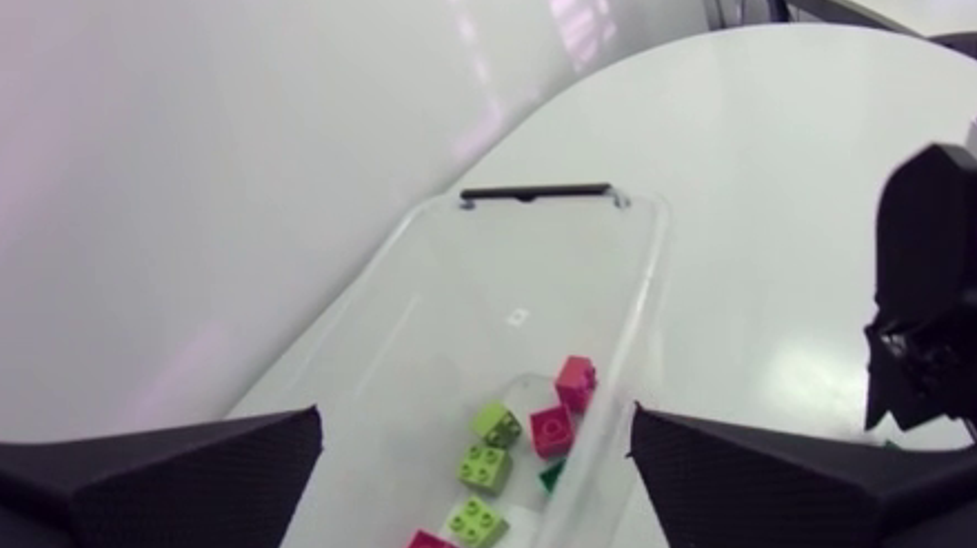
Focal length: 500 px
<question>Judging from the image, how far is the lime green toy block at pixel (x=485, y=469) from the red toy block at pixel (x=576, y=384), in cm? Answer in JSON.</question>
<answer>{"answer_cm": 9.4}</answer>
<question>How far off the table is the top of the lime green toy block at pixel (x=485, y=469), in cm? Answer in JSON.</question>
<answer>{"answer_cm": 2.5}</answer>
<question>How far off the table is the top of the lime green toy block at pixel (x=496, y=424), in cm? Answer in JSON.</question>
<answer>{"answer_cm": 3.4}</answer>
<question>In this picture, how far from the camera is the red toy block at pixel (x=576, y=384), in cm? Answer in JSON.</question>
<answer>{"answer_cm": 37.0}</answer>
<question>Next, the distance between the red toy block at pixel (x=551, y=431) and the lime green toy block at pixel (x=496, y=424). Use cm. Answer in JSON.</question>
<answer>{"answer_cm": 4.3}</answer>
